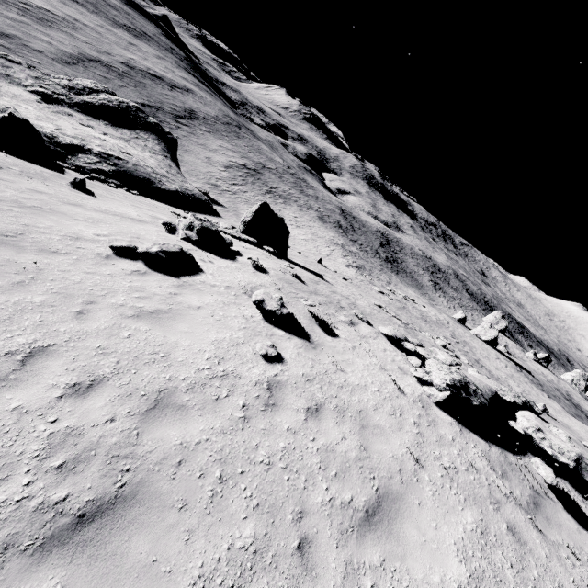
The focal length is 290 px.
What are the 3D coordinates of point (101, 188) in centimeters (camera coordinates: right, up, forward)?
(-1033, 564, 1577)

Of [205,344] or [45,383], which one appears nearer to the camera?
[45,383]

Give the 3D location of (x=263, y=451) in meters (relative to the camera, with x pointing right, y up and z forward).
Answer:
(-0.53, -2.71, 5.05)

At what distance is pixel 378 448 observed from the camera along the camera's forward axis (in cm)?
606

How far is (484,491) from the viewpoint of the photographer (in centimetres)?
603

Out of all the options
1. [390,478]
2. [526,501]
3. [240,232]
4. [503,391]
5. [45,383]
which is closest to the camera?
[45,383]

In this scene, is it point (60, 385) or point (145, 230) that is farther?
point (145, 230)

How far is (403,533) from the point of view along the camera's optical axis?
4898mm

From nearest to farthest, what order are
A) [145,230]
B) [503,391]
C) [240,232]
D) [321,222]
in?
[503,391] → [145,230] → [240,232] → [321,222]

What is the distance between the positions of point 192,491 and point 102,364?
2.73m

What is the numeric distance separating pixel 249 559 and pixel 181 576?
85 centimetres

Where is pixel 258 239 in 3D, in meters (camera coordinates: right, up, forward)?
(-2.14, 3.31, 17.83)

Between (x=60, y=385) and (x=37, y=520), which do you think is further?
(x=60, y=385)

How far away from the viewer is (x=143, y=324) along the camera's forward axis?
6.46 meters

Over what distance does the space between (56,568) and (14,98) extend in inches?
1423

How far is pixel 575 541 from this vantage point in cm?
591

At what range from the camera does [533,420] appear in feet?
27.2

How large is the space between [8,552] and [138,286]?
5.52 meters

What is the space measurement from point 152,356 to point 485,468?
7.57m

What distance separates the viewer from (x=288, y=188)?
6575 centimetres

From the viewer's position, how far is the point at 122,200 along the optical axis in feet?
47.4

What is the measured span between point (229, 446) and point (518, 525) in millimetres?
5744

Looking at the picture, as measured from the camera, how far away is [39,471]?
368 cm
